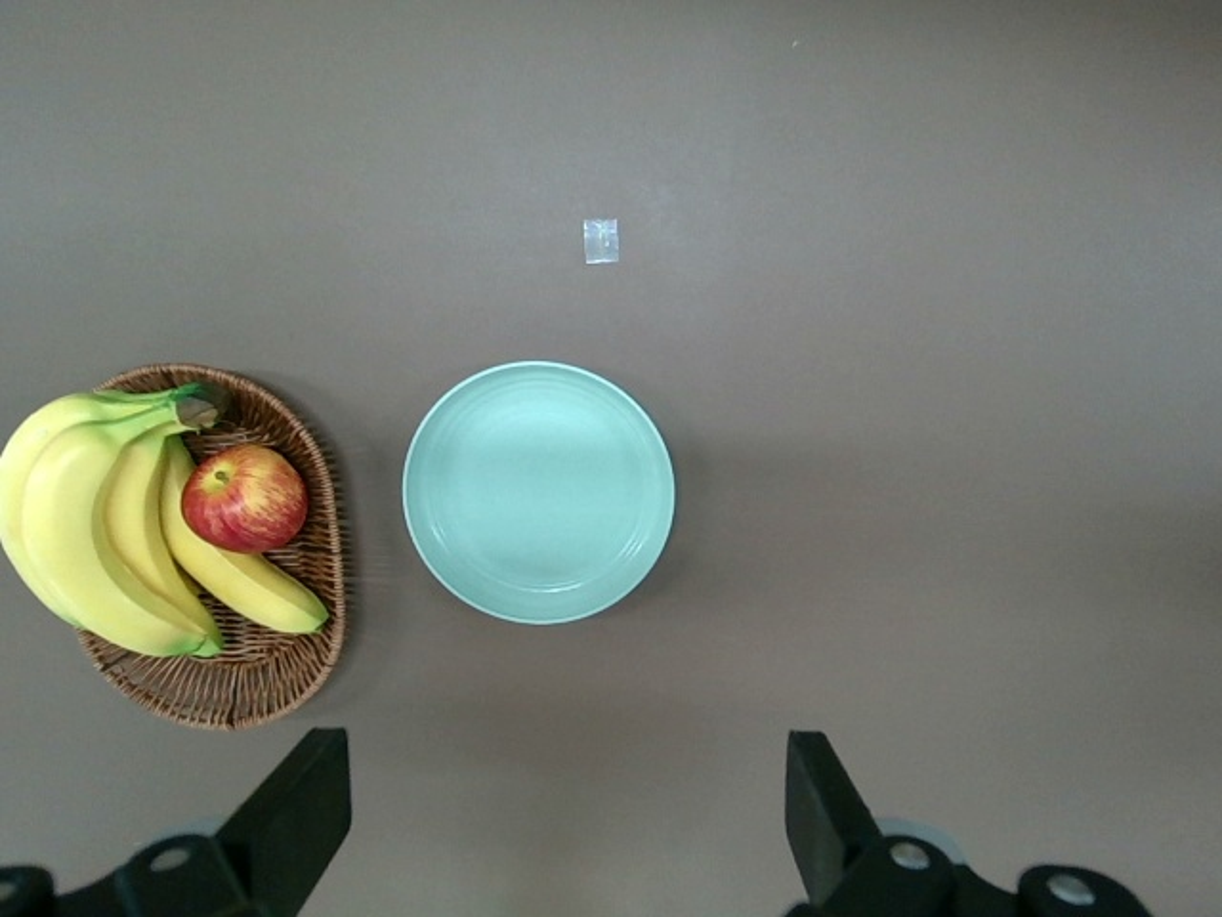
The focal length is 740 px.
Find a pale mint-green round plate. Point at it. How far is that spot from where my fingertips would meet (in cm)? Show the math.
Where the fingertips would meet: at (570, 746), depth: about 16.4 cm
Pale mint-green round plate: at (537, 472), depth: about 55.9 cm
Forward = object depth - fingertip depth = 55.9 - 16.4 = 39.5 cm
Right of the fingertips: about -5.0 cm
Down from the fingertips: about -5.8 cm
Total distance = sqrt(forward^2 + right^2 + down^2) = sqrt(39.5^2 + (-5.0)^2 + (-5.8)^2) = 40.2 cm
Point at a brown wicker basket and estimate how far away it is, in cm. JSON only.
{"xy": [264, 673], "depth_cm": 57.9}
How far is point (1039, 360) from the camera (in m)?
0.543
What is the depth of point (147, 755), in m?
0.613
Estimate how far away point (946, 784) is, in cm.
61.5
